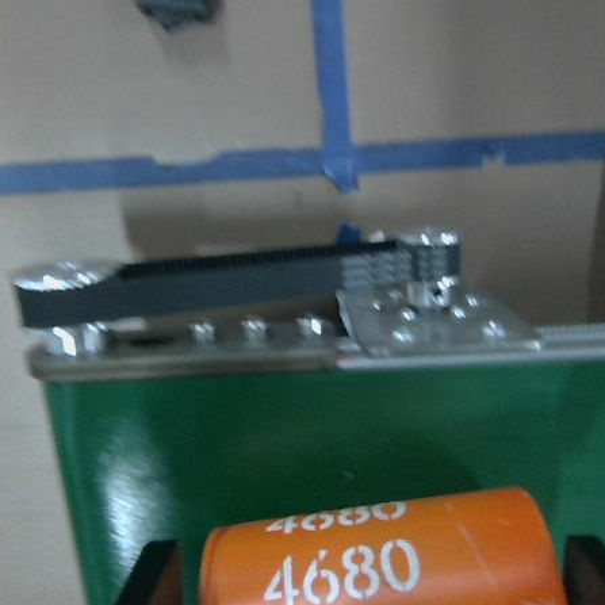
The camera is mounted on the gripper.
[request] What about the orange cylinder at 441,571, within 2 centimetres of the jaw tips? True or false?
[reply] False
